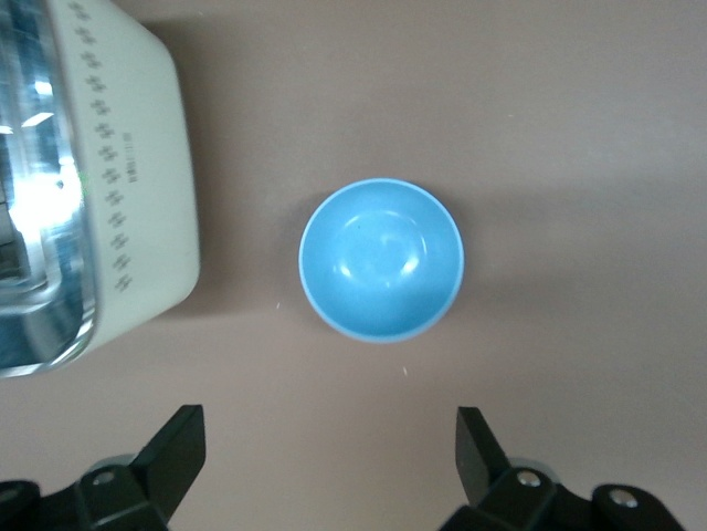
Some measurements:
To get the tool pointing straight at the blue bowl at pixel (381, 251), which way do I go and by how much? Round it.
Answer:
right by 3 cm, up by 6 cm
How far is the blue bowl from me, looking through this camera? Round it.
Answer:
39 cm
